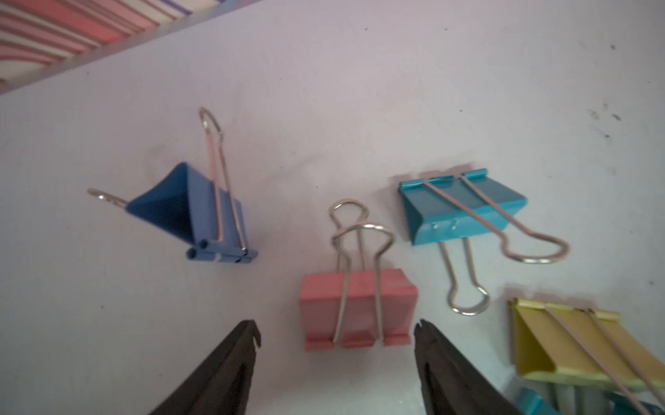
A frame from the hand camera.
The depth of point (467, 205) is 11 centimetres.
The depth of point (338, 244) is 13 centimetres.
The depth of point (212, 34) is 16 centimetres.
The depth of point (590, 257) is 13 centimetres.
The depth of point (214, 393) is 7 centimetres.
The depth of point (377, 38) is 16 centimetres.
